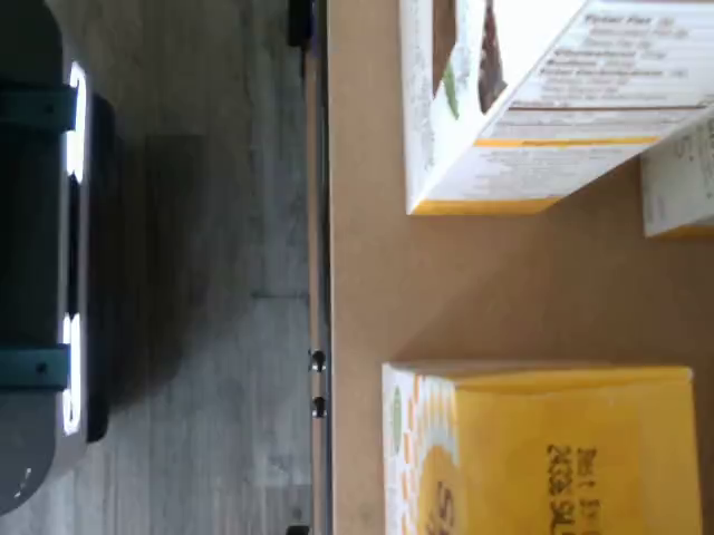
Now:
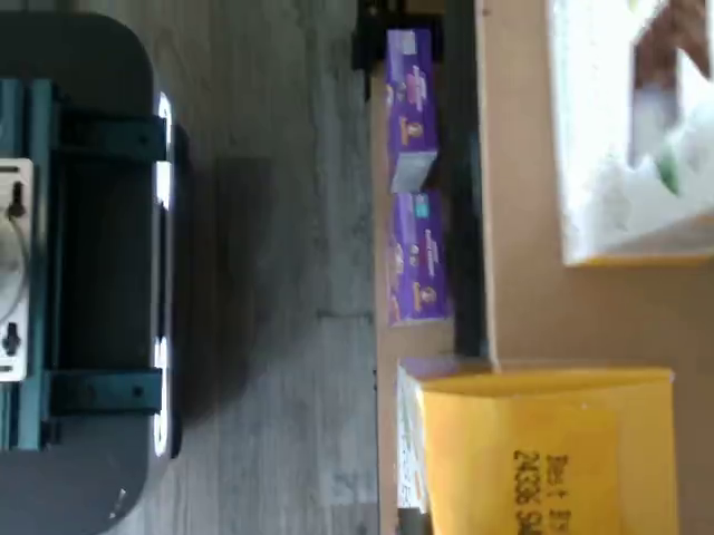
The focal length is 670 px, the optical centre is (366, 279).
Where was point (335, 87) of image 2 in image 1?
[271, 64]
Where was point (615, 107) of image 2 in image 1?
[424, 37]
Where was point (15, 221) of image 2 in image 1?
out of view
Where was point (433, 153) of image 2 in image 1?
hidden
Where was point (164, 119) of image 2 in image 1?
[76, 89]
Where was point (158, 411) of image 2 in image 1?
[66, 389]
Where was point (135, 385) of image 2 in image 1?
[39, 361]
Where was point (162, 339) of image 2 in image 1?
[74, 315]
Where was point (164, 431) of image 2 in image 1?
[77, 410]
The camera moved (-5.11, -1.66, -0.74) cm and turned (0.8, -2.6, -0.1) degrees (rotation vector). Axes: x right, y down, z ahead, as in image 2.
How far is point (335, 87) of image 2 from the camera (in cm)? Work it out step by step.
In image 1: (271, 64)
Lens distortion: small
With the camera's turn undone = (271, 64) rotated by (-0.8, 2.6, 0.1) degrees = (303, 75)
Disparity in x = 303 - 335 = -32 px
Pixels from centre = 303 - 366 = -63 px
Depth = (focal length × move right - pixels from centre × move ahead) / disparity = (670 × (-5.11) - (-63) × (-0.74)) / (-32) = (-3423.7 - 46.62) / (-32) = -3470.32 / (-32) = 108.4 cm
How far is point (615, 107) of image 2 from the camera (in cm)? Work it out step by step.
In image 1: (424, 37)
Lens distortion: small
With the camera's turn undone = (424, 37) rotated by (-0.8, 2.6, 0.1) degrees = (455, 46)
Disparity in x = 455 - 615 = -160 px
Pixels from centre = 455 - 366 = 89 px
Depth = (focal length × move right - pixels from centre × move ahead) / disparity = (670 × (-5.11) - 89 × (-0.74)) / (-160) = (-3423.7 - (-65.86)) / (-160) = -3357.84 / (-160) = 21.0 cm
